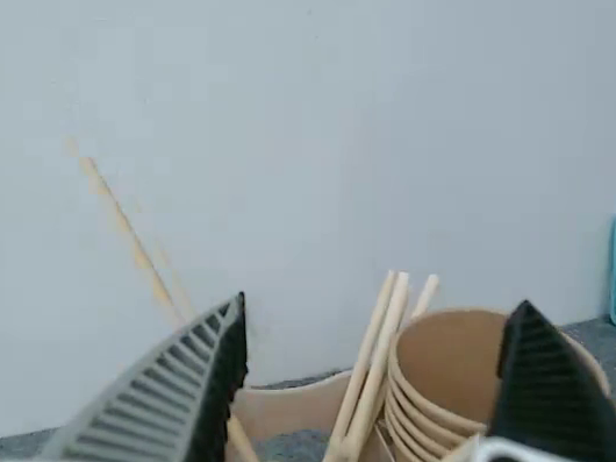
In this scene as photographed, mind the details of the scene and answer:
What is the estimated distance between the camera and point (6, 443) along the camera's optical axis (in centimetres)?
39.0

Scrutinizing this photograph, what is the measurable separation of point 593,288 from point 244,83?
41.6 cm

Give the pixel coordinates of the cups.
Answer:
[453,381]

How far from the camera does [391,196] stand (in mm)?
431

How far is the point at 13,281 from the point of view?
362 millimetres

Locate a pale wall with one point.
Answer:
(395, 108)

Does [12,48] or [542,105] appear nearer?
[12,48]

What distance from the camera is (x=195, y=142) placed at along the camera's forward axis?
36.4cm

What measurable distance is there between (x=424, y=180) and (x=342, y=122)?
0.301 ft

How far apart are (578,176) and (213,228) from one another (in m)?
0.325

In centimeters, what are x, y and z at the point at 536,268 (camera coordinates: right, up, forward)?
(22.0, -3.6, 51.1)

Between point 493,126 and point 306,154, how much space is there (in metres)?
0.157

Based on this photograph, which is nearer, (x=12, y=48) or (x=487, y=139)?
(x=12, y=48)

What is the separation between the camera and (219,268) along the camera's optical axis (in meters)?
0.411

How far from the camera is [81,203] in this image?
356mm

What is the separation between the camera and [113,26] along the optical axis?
1.036ft

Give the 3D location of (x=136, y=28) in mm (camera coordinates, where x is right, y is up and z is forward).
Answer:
(-106, 125, 321)

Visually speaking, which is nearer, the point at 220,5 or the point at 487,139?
the point at 220,5

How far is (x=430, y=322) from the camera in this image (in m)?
0.208
